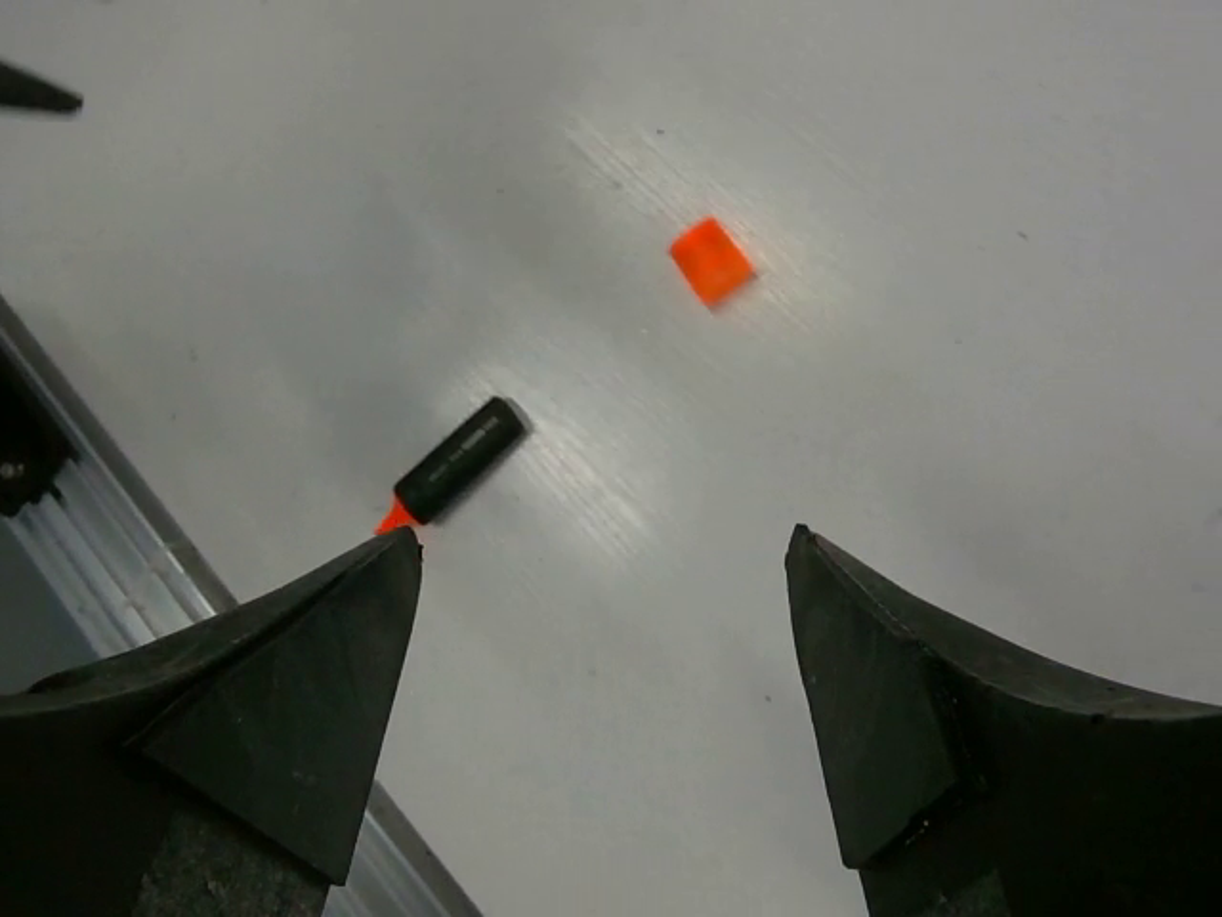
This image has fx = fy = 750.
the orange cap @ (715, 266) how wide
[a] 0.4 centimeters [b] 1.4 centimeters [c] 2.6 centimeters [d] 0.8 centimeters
c
